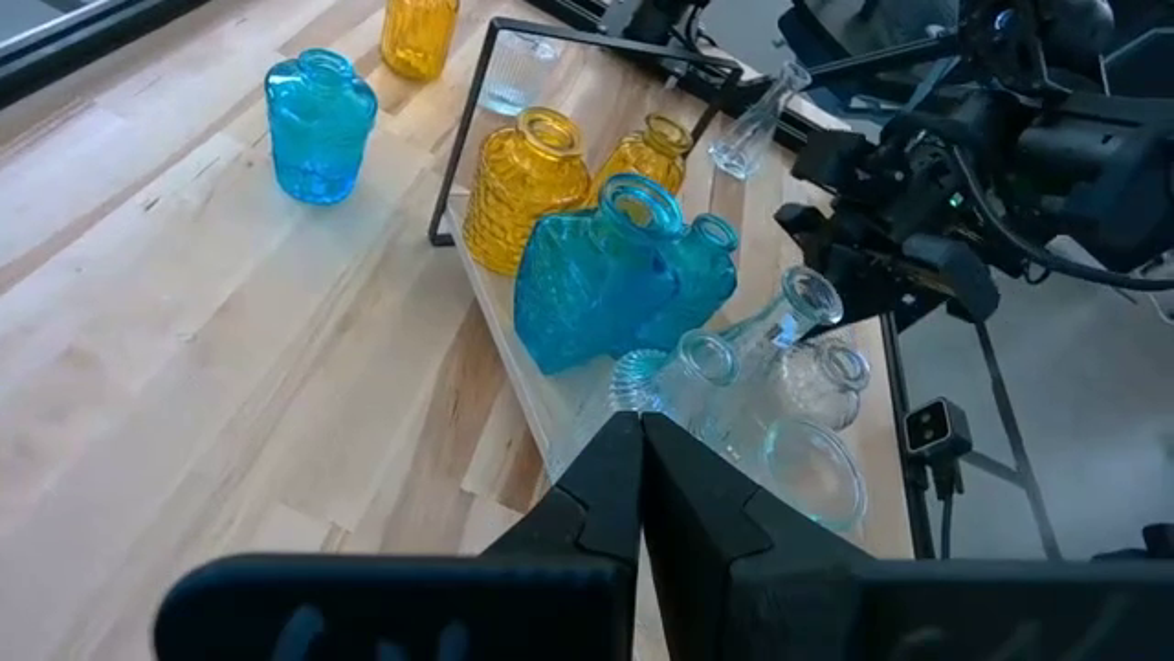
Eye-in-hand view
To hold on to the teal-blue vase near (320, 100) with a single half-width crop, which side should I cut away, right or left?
Right
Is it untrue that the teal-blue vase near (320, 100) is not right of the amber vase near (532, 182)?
No
